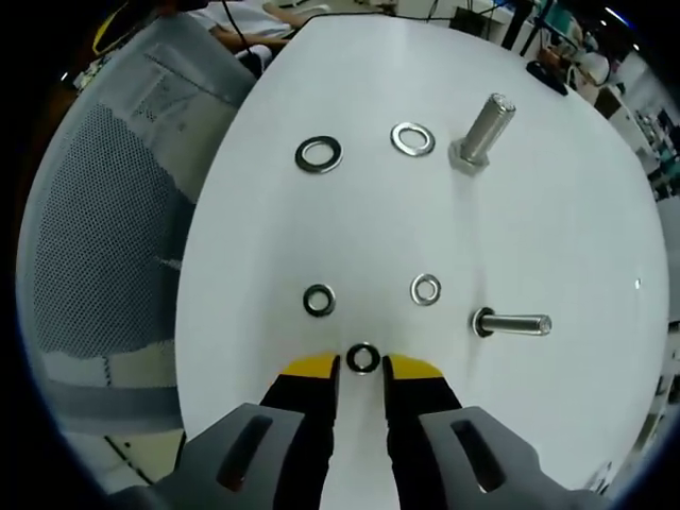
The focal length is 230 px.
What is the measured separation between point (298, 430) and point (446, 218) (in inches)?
5.47

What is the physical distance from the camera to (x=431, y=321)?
0.12 metres

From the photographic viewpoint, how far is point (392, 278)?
0.422 feet

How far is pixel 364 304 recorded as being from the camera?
12.6cm

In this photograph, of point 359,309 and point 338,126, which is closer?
point 359,309

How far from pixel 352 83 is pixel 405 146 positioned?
9.5 centimetres

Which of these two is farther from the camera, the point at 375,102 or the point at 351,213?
the point at 375,102

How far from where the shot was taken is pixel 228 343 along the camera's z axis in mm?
123

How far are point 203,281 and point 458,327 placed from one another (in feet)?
0.56

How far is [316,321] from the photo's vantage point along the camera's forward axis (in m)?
0.12

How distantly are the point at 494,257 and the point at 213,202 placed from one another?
206 mm

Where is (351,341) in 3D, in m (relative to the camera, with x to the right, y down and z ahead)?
(0.002, 0.047, 0.122)

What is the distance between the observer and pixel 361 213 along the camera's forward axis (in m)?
0.14

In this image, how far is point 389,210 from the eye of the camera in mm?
138

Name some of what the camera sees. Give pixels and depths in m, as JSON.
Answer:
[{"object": "small upright bolt", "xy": [512, 324], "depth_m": 0.084}, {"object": "small washer", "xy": [363, 358], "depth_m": 0.119}]

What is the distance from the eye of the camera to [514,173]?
0.467 feet

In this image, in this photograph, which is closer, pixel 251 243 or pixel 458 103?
pixel 251 243

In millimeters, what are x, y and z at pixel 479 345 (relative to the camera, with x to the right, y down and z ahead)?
(83, 54, 117)
